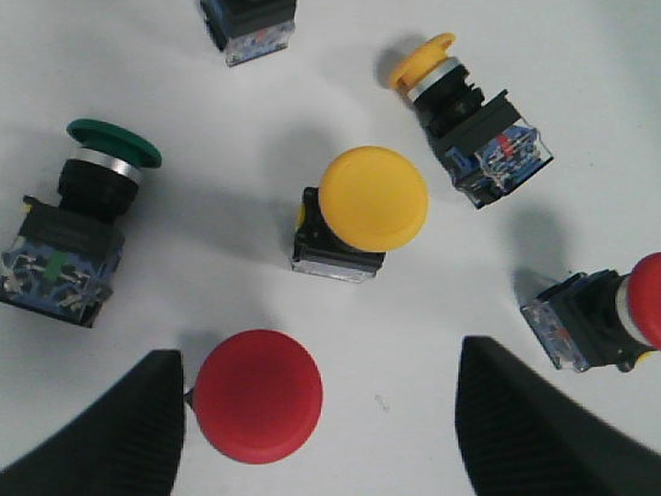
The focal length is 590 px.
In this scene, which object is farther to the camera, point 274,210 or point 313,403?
point 274,210

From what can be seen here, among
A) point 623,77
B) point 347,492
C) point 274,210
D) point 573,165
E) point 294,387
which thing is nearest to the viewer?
point 294,387

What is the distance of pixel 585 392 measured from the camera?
0.278m

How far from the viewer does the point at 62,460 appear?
0.249 feet

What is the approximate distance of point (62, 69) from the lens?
0.867 feet

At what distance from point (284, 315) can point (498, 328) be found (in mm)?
101

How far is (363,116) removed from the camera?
0.290m

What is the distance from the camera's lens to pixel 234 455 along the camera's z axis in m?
0.178

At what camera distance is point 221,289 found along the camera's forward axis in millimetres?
258

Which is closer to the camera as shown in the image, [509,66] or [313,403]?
[313,403]

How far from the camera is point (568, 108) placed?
0.315 m

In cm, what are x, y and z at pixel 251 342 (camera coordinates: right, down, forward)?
(-2.5, 2.9, 18.6)

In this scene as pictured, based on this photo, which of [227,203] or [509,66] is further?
[509,66]

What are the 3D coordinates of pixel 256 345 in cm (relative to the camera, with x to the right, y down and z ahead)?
(-2.3, 3.0, 18.6)

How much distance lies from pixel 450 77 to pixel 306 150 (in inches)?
2.92

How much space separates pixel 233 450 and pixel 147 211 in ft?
0.399

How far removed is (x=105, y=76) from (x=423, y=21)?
0.532 feet

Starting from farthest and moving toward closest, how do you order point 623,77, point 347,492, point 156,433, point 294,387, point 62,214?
point 623,77 > point 347,492 > point 62,214 > point 294,387 > point 156,433

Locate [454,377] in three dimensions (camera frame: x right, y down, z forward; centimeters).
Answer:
(5.6, 5.8, 26.9)

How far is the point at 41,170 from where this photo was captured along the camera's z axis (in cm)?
25.2

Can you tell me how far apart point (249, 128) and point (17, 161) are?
0.099 meters

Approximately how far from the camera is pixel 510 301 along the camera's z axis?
0.282 meters

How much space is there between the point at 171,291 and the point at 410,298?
0.350 ft
